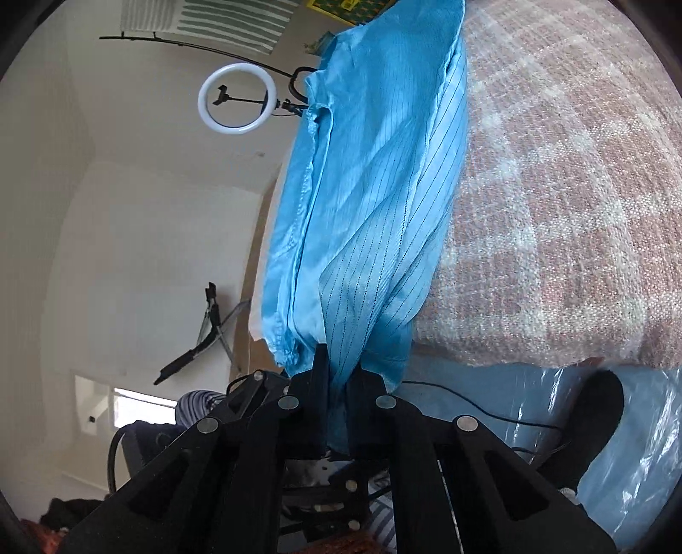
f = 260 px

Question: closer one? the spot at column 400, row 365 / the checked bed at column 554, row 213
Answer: The checked bed at column 554, row 213.

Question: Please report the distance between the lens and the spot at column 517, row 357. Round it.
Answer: 4 inches.

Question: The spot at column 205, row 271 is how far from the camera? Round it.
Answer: 105 inches.

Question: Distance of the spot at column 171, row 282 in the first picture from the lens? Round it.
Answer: 96 inches.

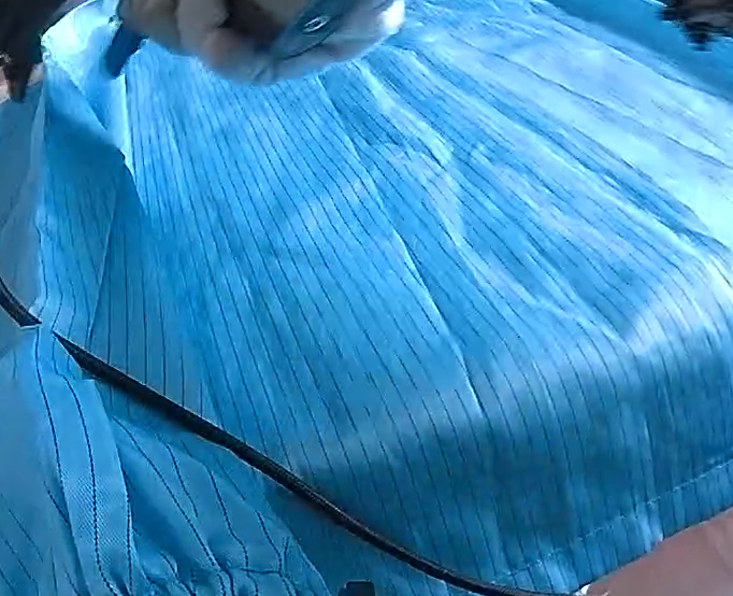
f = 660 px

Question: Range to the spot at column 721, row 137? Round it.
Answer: 11 inches.

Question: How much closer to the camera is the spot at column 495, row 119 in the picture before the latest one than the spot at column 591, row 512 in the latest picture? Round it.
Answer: 3 inches.

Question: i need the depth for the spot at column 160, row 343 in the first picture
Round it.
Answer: 89 inches.

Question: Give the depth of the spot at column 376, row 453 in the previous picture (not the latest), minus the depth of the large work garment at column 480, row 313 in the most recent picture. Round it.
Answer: -6 inches.

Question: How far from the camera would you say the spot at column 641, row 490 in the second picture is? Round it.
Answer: 8 inches.

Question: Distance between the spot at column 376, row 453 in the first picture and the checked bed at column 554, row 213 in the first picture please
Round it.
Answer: 5 inches.

